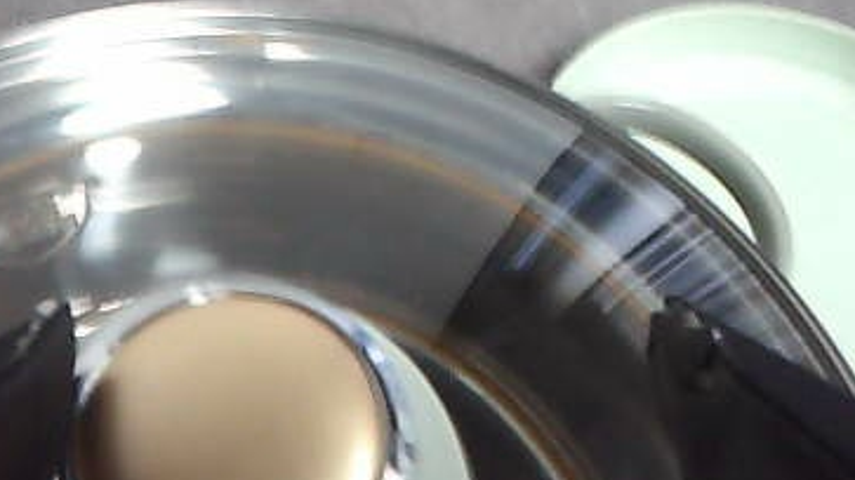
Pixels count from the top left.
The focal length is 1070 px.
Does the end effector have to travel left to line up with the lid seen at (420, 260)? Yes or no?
No.
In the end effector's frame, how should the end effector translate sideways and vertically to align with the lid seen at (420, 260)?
It's 1.3 cm to the right and 4.5 cm down in the gripper's frame.
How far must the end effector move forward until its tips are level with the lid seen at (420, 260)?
Roughly 10.6 cm ahead of the tips.
